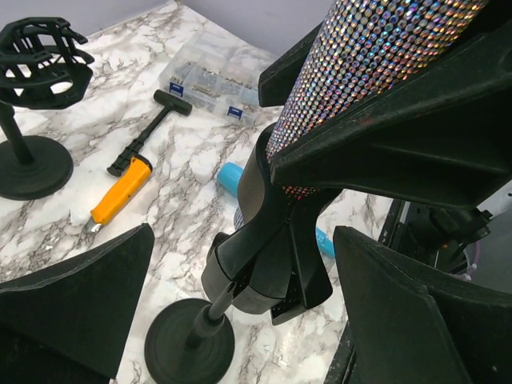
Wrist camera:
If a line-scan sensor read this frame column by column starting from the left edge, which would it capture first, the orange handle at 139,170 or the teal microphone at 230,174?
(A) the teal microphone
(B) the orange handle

B

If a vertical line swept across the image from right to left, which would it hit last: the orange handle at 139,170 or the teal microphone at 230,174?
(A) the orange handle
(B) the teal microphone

A

